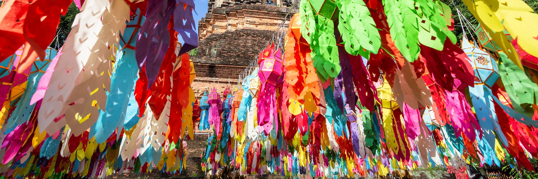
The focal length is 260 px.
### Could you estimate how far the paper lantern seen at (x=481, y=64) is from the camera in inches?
The paper lantern seen at (x=481, y=64) sits about 49.7 in away.

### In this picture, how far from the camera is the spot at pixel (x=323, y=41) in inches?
Estimated at 36.8 in.

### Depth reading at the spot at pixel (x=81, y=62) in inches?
I'd say 26.3 in.

